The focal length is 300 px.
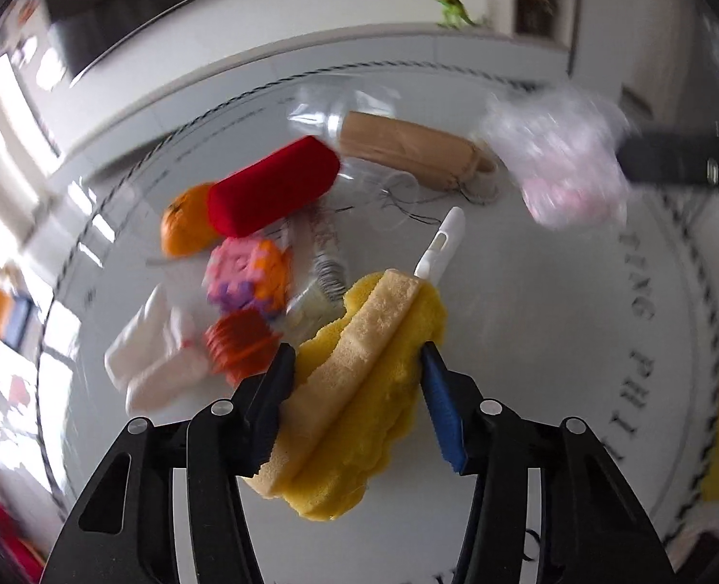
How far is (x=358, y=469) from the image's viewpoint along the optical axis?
0.287ft

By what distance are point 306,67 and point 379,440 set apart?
129.7cm

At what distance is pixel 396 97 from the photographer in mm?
331

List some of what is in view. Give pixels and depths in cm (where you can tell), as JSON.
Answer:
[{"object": "yellow sponge", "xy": [362, 401], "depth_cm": 9.9}, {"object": "orange ridged cap", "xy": [241, 344], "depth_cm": 14.0}, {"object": "red case", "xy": [270, 190], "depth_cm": 16.0}, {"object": "white plastic stick", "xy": [441, 243]}]

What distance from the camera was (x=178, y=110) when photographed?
1031 millimetres

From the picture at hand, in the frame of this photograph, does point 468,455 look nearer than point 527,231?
Yes

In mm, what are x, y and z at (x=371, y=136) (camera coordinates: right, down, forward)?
(9, -116, 201)

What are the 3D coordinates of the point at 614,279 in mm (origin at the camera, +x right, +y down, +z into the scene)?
(185, -8, 158)

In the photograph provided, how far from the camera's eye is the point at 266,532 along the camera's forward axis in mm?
112

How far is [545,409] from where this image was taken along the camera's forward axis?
0.418 feet

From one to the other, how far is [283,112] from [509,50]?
114.0 centimetres

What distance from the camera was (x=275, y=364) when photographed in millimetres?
100

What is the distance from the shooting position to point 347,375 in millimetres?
101

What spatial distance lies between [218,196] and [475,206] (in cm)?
17.8

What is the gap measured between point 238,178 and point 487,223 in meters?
0.169

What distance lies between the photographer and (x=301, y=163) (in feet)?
0.524

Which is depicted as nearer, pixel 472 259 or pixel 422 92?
pixel 472 259
